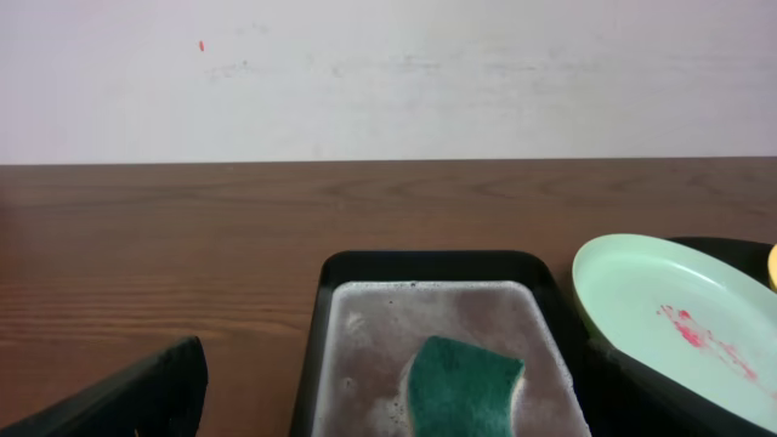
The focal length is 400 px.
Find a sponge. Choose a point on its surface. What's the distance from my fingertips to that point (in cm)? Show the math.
Where the fingertips would meet: at (387, 358), depth ≈ 9.5 cm
Sponge: at (461, 387), depth ≈ 24.0 cm
Forward = object depth − fingertip depth = 24.0 − 9.5 = 14.5 cm
Right of the fingertips ≈ 4.4 cm
Down from the fingertips ≈ 6.9 cm
Straight-line distance = √(forward² + right² + down²) = √(14.5² + 4.4² + 6.9²) = 16.6 cm
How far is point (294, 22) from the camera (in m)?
0.513
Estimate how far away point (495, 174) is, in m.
0.589
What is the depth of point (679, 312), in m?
0.317
